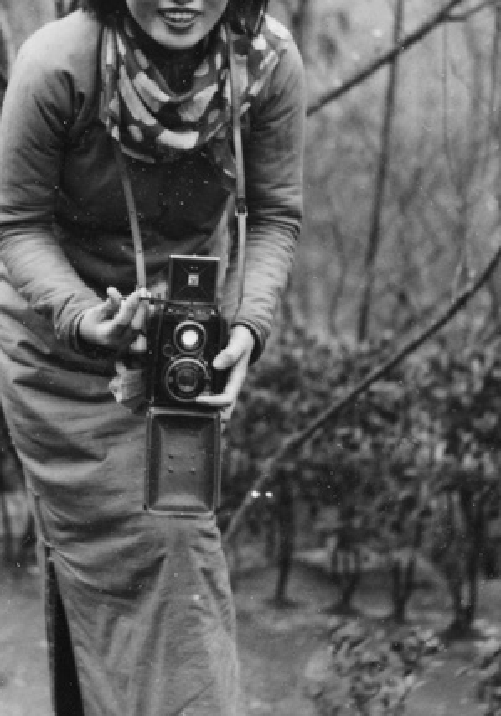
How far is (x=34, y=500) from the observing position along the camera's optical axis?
2.75 meters

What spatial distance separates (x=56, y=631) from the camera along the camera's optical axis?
2733 mm

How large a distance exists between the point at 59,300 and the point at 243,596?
2.18m

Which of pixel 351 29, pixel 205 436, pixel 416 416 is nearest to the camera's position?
pixel 205 436

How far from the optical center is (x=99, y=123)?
2.50 meters

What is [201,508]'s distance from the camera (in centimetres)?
246

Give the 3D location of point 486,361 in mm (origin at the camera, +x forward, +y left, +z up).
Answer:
(4124, -696, -10)

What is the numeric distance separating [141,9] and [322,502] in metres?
2.13

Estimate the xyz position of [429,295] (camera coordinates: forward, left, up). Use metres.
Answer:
(5.70, -0.73, 0.25)

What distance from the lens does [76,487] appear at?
259cm

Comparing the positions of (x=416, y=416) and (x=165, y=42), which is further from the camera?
(x=416, y=416)

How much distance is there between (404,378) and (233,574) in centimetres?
83

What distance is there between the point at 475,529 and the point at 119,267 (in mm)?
1869

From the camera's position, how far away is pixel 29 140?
2.48 meters

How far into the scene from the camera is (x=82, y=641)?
8.71 ft

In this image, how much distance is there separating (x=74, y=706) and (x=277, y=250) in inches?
38.9

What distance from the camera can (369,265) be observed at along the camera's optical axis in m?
5.32

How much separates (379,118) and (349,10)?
0.60 meters

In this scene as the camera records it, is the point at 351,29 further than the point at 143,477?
Yes

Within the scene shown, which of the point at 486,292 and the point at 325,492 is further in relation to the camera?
the point at 486,292

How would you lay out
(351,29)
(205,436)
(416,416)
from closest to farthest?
(205,436), (416,416), (351,29)

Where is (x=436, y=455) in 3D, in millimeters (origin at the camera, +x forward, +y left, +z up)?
(4038, -536, -280)

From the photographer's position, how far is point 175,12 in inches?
96.0
